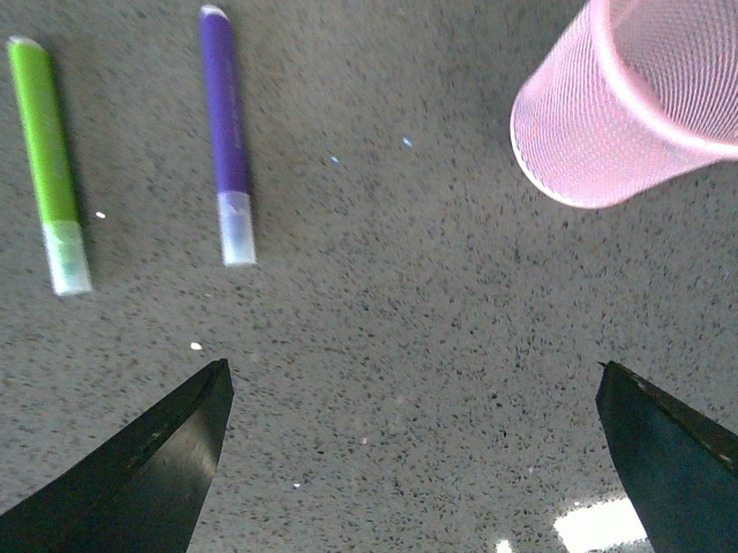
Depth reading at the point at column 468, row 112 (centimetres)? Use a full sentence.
The estimated depth of the point at column 468, row 112 from the camera is 23.4 cm.
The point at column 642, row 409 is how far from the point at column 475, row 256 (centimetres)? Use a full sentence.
The distance from the point at column 475, row 256 to the point at column 642, row 409 is 14.9 cm.
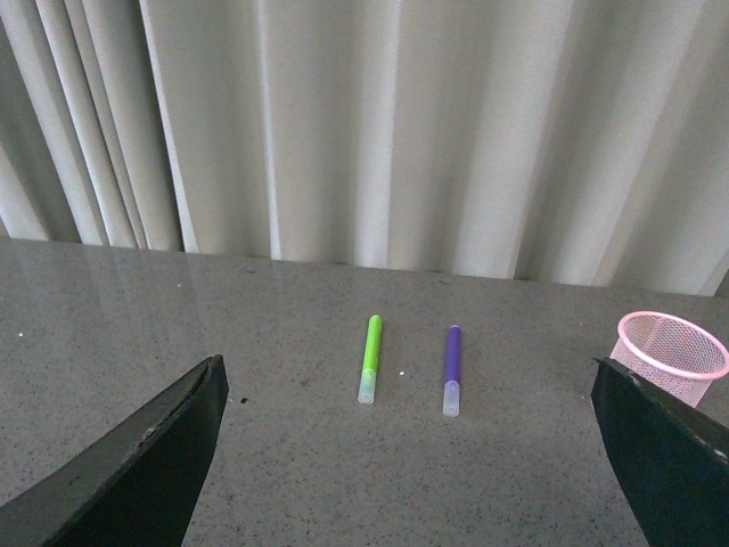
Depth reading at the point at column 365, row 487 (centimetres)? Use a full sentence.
The estimated depth of the point at column 365, row 487 from the camera is 37.2 cm.
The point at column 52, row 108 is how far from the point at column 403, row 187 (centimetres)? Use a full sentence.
The distance from the point at column 403, row 187 to the point at column 52, row 108 is 47.7 cm.
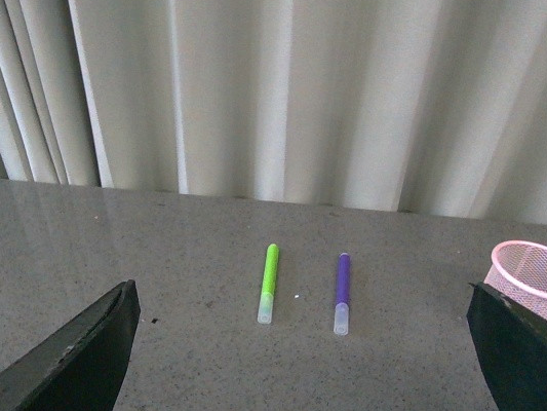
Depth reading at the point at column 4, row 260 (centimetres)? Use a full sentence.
The estimated depth of the point at column 4, row 260 from the camera is 51.6 cm.
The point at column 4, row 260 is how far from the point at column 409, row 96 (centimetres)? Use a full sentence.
The distance from the point at column 409, row 96 to the point at column 4, row 260 is 58.8 cm.
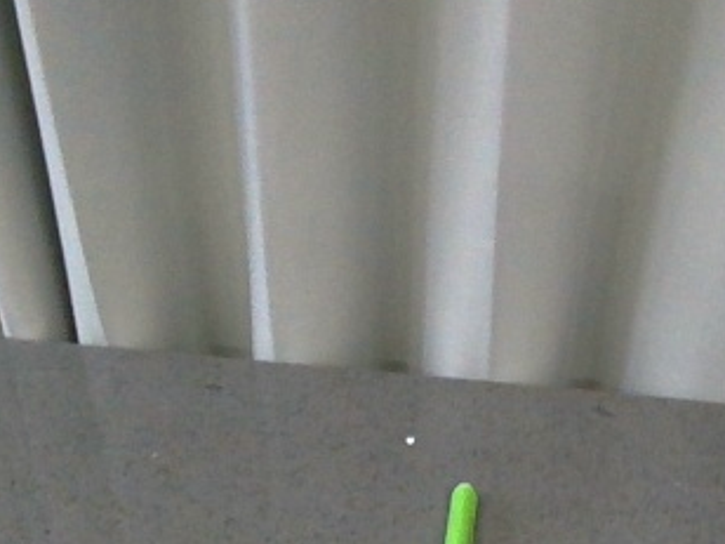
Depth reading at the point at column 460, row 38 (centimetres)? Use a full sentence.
The estimated depth of the point at column 460, row 38 from the camera is 58.9 cm.
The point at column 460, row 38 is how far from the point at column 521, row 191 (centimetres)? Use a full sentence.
The distance from the point at column 521, row 191 to the point at column 460, row 38 is 10.2 cm.
